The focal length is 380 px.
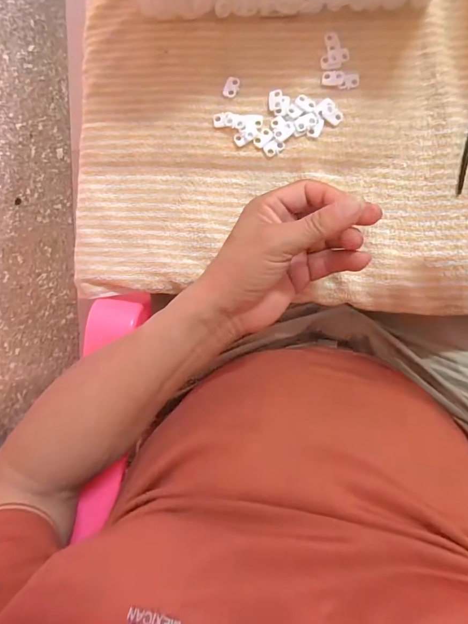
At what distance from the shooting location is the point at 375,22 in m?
0.321

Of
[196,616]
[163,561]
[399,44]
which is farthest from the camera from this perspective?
[399,44]

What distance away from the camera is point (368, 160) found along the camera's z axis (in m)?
0.336

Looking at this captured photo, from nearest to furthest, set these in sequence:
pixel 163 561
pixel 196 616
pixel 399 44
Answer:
pixel 196 616
pixel 163 561
pixel 399 44

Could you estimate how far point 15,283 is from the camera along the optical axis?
82.6 centimetres

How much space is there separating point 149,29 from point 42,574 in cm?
43.3

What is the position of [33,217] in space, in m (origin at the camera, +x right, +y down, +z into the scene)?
(-0.490, -0.234, 0.831)

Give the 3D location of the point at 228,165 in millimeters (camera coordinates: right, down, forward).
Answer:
(-6, -139, 334)

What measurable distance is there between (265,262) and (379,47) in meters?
0.240

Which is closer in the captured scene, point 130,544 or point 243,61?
point 130,544

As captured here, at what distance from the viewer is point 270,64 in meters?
0.330

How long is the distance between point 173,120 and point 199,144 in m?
0.035

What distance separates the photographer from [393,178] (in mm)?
336

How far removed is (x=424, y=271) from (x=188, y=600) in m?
0.294

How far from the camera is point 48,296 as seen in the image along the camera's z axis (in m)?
0.840

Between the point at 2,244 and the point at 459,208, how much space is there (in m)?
0.893

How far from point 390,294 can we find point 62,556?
0.311m

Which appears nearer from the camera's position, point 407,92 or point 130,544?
point 130,544

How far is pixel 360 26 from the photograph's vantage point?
1.056ft

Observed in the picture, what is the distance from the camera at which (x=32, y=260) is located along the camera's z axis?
833mm

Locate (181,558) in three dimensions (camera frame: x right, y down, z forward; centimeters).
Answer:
(-3.3, 13.9, 23.6)

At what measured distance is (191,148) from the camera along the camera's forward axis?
33.3 centimetres
